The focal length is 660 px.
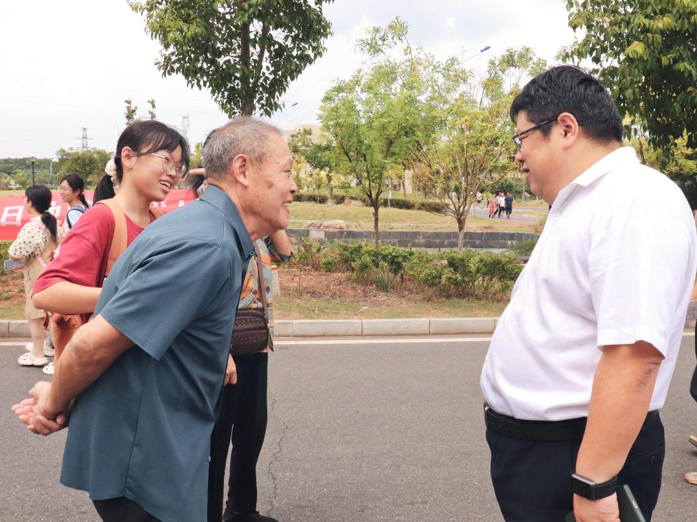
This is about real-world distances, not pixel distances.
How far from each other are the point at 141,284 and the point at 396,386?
13.3 feet

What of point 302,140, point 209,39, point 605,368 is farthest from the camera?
point 302,140

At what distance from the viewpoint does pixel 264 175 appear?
1823mm

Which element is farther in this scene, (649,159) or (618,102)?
(649,159)

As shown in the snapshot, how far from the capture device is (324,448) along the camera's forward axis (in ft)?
13.4

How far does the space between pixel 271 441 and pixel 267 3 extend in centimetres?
612

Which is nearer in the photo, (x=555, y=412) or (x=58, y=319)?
(x=555, y=412)

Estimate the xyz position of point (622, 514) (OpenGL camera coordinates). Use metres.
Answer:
(0.64, -0.59, -1.53)

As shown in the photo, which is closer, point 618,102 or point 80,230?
point 80,230

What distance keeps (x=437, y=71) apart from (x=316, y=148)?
1361cm

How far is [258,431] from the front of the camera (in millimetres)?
3061

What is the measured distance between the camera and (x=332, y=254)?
33.8 feet

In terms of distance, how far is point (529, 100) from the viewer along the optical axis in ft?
5.75

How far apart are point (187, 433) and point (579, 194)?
3.81 ft

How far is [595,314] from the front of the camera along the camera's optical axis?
5.10 feet

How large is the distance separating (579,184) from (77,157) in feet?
107

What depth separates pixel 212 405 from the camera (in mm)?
1757

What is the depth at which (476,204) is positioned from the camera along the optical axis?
13194mm

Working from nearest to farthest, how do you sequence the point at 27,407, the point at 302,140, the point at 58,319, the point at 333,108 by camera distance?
the point at 27,407
the point at 58,319
the point at 333,108
the point at 302,140

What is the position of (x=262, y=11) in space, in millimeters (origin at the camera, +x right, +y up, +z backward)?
(-1101, 3206, -8415)

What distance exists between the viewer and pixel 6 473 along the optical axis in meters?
3.66

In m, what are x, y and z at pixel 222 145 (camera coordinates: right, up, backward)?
(-0.35, 0.32, -1.83)

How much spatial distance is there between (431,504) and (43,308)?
2179mm
